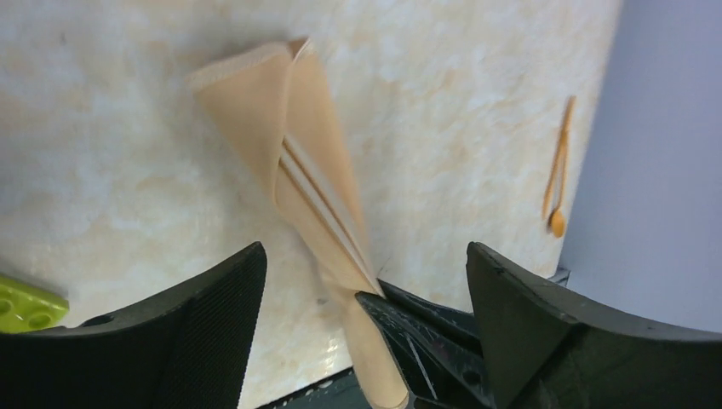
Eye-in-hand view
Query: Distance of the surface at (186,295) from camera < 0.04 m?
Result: Nope.
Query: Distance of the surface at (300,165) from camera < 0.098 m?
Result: Nope.
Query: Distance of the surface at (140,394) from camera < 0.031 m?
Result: Nope.
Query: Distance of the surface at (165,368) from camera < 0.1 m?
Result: Yep.
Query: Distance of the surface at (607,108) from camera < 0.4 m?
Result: Nope.
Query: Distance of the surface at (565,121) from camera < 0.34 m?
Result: Nope.
